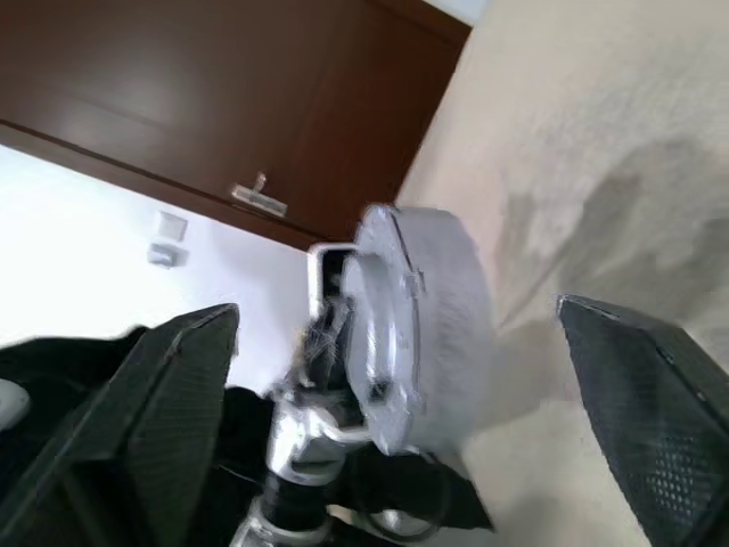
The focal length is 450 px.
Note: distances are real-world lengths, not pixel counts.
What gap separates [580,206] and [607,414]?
0.244 metres

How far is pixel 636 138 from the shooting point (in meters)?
0.262

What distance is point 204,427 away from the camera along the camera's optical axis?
8.2 centimetres

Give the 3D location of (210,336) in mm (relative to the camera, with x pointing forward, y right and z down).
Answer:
(89, -29, 12)

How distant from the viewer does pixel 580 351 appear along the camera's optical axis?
96 millimetres

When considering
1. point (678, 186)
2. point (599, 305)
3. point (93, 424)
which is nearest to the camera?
point (93, 424)

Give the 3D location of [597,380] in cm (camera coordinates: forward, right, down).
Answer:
(8.8, 4.8, 2.1)

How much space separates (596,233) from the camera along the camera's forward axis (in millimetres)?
272

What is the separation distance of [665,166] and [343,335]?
0.193 metres

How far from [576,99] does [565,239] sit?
0.119 meters

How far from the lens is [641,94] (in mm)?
269

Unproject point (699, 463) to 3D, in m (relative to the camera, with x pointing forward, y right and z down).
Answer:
(0.062, 0.048, 0.026)

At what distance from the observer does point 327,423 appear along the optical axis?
226 mm

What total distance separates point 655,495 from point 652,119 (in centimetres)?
25.4

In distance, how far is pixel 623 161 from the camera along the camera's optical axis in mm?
267

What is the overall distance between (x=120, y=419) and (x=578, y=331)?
0.292 ft

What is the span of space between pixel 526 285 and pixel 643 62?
159 millimetres

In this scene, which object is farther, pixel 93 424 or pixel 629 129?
pixel 629 129

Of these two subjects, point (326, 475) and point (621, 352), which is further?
point (326, 475)

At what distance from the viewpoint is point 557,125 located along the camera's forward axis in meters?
0.350

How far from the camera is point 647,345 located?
73mm

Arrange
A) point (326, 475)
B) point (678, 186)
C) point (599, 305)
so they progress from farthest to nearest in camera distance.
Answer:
point (326, 475) → point (678, 186) → point (599, 305)

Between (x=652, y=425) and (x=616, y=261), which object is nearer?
(x=652, y=425)
